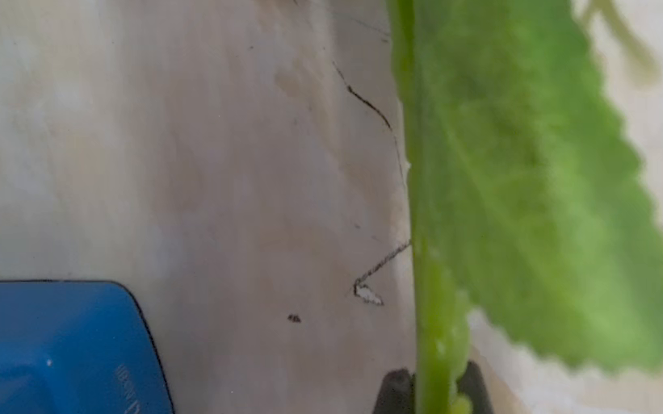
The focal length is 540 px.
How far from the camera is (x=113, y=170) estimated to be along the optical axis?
147mm

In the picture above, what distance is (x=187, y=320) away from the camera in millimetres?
156

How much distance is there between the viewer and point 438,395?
7.7 centimetres

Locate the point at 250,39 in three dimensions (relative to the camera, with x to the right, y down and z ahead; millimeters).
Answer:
(-17, -35, 120)

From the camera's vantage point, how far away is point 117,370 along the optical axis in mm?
153

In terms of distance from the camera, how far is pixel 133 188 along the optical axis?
0.147m

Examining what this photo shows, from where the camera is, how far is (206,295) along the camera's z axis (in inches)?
5.94

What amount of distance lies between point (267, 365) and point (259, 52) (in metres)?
0.075

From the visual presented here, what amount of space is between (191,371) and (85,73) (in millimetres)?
77

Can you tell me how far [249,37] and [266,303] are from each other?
0.203 ft

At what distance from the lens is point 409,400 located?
3.48 inches

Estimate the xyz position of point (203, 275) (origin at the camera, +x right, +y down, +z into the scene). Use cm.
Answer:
(-3.1, 1.4, 14.9)

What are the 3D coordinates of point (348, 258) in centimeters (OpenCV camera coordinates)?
(0.5, 1.0, 13.1)

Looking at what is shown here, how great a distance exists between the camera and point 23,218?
165 millimetres

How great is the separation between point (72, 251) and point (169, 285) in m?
0.029

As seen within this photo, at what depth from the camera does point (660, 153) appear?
0.096m
